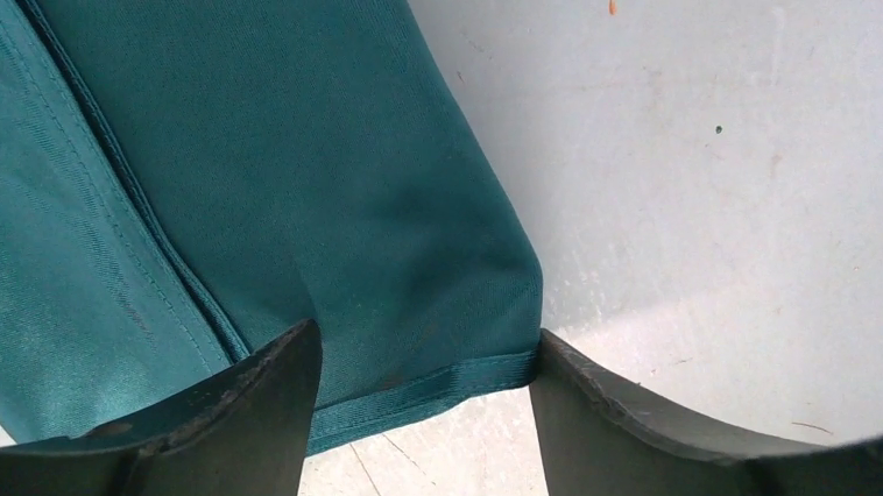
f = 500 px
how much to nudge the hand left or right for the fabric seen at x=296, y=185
left: 33 mm
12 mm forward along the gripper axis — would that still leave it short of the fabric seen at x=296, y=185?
yes
